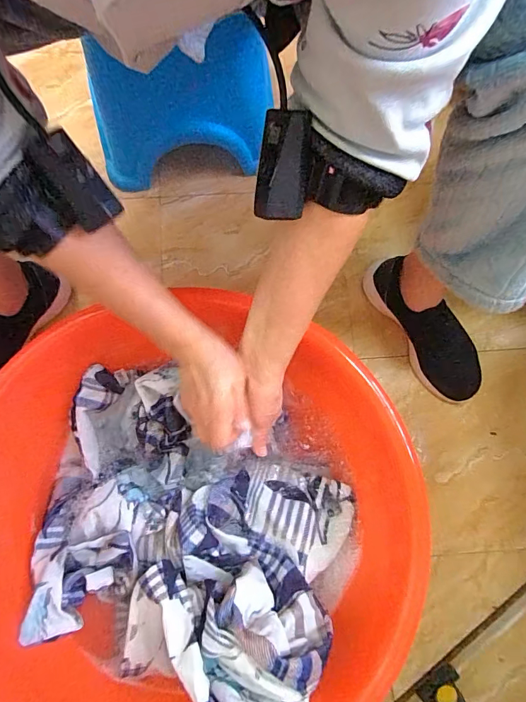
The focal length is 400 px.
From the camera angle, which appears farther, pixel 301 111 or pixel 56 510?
pixel 56 510

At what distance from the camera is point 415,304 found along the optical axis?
580 mm

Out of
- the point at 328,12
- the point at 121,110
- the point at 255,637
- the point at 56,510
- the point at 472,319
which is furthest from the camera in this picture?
the point at 472,319

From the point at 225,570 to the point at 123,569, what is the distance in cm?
13.2

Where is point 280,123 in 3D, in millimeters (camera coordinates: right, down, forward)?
(11, -153, 284)

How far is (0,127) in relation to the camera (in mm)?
276

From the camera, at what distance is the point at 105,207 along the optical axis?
0.313 m

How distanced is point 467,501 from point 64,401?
59.4 cm

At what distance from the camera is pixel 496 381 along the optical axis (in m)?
0.631

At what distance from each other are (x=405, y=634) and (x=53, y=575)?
0.408 metres

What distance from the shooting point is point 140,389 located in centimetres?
52.4

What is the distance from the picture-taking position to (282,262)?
0.357 metres

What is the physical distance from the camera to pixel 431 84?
0.820ft

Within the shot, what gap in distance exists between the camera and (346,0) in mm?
214

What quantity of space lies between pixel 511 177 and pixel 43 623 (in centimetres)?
65.3

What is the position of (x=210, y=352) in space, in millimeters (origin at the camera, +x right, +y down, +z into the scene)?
(-52, 3, 400)

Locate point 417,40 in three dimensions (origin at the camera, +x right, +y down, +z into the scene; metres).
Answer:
(0.079, -0.160, 0.220)

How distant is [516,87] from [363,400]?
309 mm

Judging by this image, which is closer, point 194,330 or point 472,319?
point 194,330

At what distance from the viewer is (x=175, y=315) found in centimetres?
39.1

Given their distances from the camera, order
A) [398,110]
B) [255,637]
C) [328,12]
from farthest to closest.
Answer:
[255,637] > [398,110] > [328,12]

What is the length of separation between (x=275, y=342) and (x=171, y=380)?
17.7 centimetres

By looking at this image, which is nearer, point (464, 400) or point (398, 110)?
point (398, 110)
